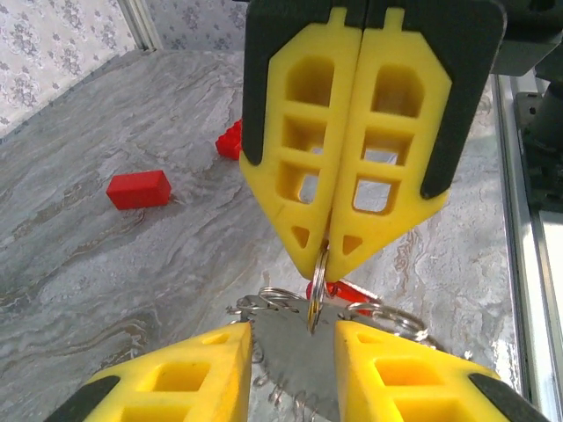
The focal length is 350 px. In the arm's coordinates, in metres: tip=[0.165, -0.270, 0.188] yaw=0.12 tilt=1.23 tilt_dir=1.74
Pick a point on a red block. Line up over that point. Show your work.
Red block: pixel (143, 189)
Where the gripper would land: (300, 369)
Offset right in the picture ~ -0.181 m
Offset up in the picture ~ 0.240 m
Picture right, in the arm's axes = (cos(yaw), sin(yaw)) = (cos(0.12), sin(0.12)) = (0.993, 0.120)
Picture up, in the arm's axes = (-sin(yaw), cos(yaw)) = (-0.120, 0.993)
Move = offset right * picture right + offset up * picture up = -0.181 * (0.993, 0.120) + 0.240 * (-0.120, 0.993) = (-0.209, 0.217) m
Target = tip + move = (0.165, -0.270) + (-0.209, 0.217) = (-0.044, -0.053) m
Distance to move = sqrt((-0.209)**2 + 0.217**2) = 0.301 m
Lined up to begin with (within 0.02 m)? 0.301 >= 0.02, so no
